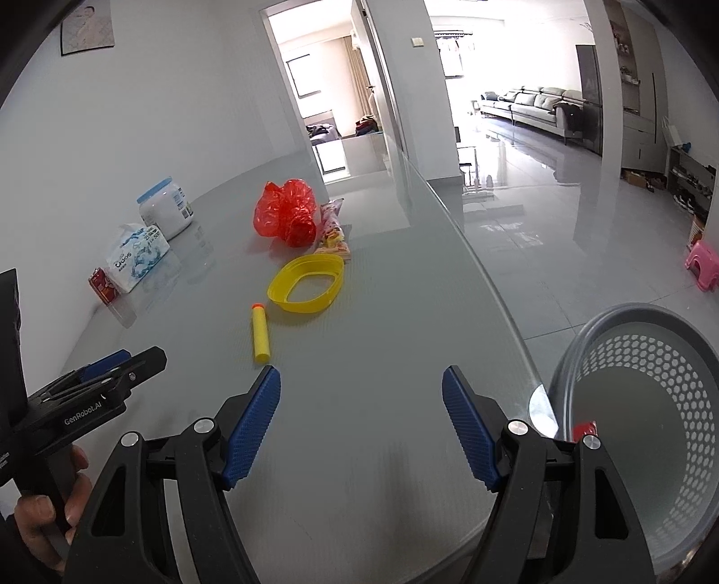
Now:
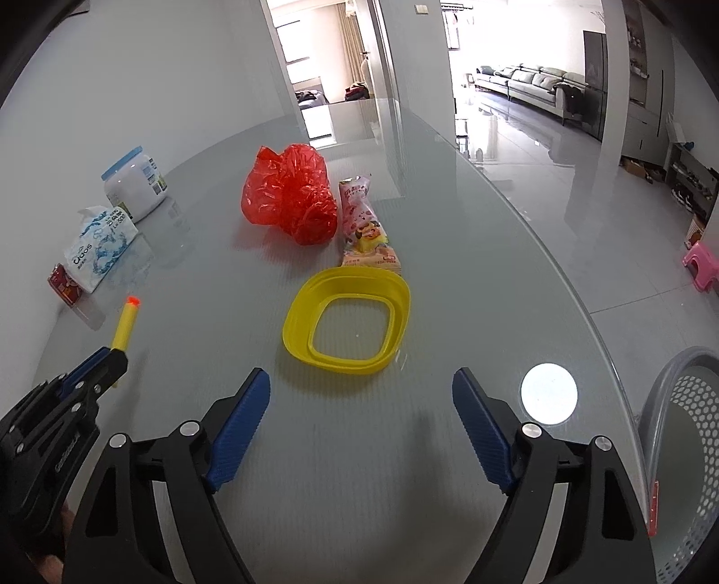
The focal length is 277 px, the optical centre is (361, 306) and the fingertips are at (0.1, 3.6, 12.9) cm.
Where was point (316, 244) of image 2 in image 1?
[301, 246]
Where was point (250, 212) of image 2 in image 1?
[259, 227]
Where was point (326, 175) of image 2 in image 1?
[313, 201]
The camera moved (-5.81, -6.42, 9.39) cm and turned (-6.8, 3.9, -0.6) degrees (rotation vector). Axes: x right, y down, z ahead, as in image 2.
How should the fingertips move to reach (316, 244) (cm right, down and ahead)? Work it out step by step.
Same point in image 1: (301, 246)
Lens distortion: small
Corrected for the turn = (301, 246) rotated by (6.8, -3.9, 0.6) degrees = (279, 208)
Parallax in x = 279 - 316 = -37 px
Pixels from centre = 279 - 361 = -82 px
Depth = (focal length · move right - pixels from centre · move ahead) / parallax = (277 · (-5.81) - (-82) · 9.39) / (-37) = (-1609.37 - (-769.98)) / (-37) = -839.39 / (-37) = 22.7 cm
Right of the camera ≈ -3.8 cm
Down from the camera ≈ -5.2 cm
From the fingertips = (right, down, depth) - fingertips = (-3.8, -5.2, 22.7) - (0.1, 3.6, 12.9) = (-3.9, -8.8, 9.8) cm
Between the fingers? no
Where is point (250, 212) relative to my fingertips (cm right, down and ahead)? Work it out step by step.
Same point in image 1: (259, 227)
Lens distortion: large, but it mostly cancels out here
Corrected for the turn = (259, 227) rotated by (6.8, -3.9, 0.6) degrees = (233, 186)
Parallax in y = 186 - 212 = -26 px
Pixels from centre = 186 - 306 = -120 px
Depth = (focal length · move down - pixels from centre · move ahead) / parallax = (277 · (-6.42) - (-120) · 9.39) / (-26) = (-1778.34 - (-1126.8)) / (-26) = -651.54 / (-26) = 25.1 cm
Right of the camera ≈ -11.0 cm
Down from the camera ≈ -9.5 cm
From the fingertips = (right, down, depth) - fingertips = (-11.0, -9.5, 25.1) - (0.1, 3.6, 12.9) = (-11.1, -13.1, 12.2) cm
Between the fingers? no
